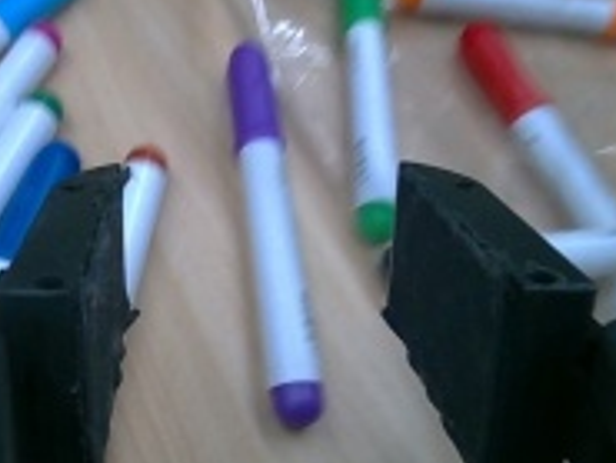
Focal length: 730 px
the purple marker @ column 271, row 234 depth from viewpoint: 8.7 in
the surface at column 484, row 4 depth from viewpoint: 11.7 in
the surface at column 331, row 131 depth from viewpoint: 10.5 in
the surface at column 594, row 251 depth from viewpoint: 9.2 in
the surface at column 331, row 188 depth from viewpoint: 10.0 in
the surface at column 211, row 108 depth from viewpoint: 10.2 in
